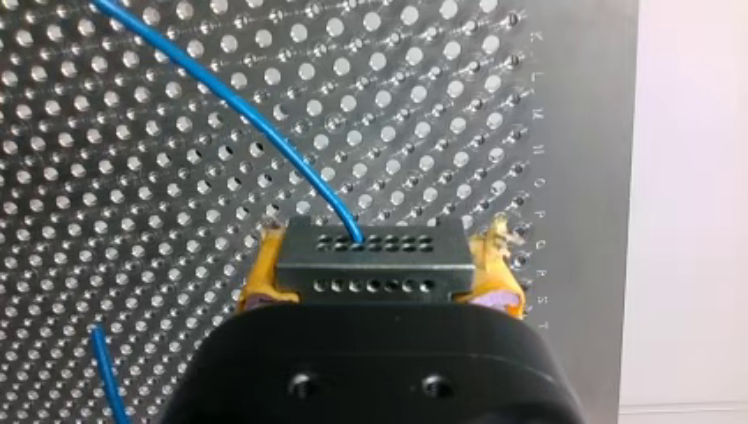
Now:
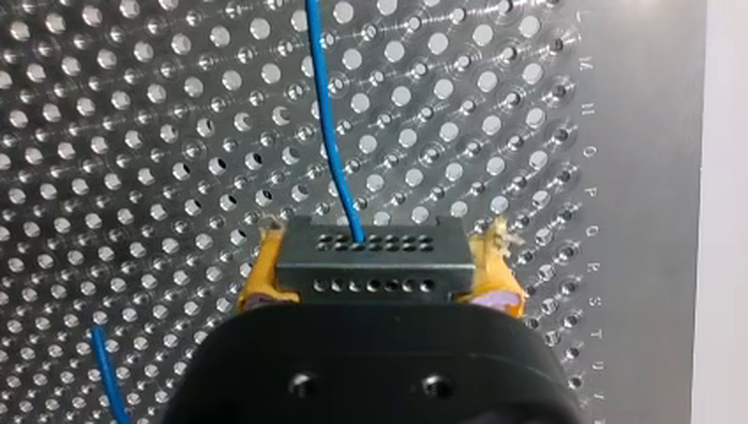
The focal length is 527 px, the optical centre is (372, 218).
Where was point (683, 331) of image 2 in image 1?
[614, 324]
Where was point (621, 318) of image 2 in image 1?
[564, 313]
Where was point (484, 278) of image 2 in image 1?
on the gripper
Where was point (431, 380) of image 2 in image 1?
on the gripper
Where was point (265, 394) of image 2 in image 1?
on the gripper
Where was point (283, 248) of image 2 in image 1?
on the gripper
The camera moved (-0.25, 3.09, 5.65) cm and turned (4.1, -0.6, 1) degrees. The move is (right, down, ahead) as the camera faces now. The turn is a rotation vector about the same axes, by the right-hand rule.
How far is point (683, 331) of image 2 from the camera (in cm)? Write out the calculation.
In image 1: (614, 324)
Lens distortion: small
With the camera's turn undone = (614, 324) rotated by (-4.1, 0.6, -1) degrees = (627, 360)
Disparity in x = 627 − 683 = -56 px
Pixels from centre = 627 − 372 = 255 px
Depth = (focal length × move right − pixels from centre × move ahead) / disparity = (527 × (-0.25) − 255 × 5.65) / (-56) = (-131.75 − 1440.75) / (-56) = -1572.5 / (-56) = 28.1 cm
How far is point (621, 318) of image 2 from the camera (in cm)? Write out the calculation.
In image 1: (564, 313)
Lens distortion: small
With the camera's turn undone = (564, 313) rotated by (-4.1, 0.6, -1) degrees = (575, 349)
Disparity in x = 575 − 621 = -46 px
Pixels from centre = 575 − 372 = 203 px
Depth = (focal length × move right − pixels from centre × move ahead) / disparity = (527 × (-0.25) − 203 × 5.65) / (-46) = (-131.75 − 1146.95) / (-46) = -1278.7 / (-46) = 27.8 cm
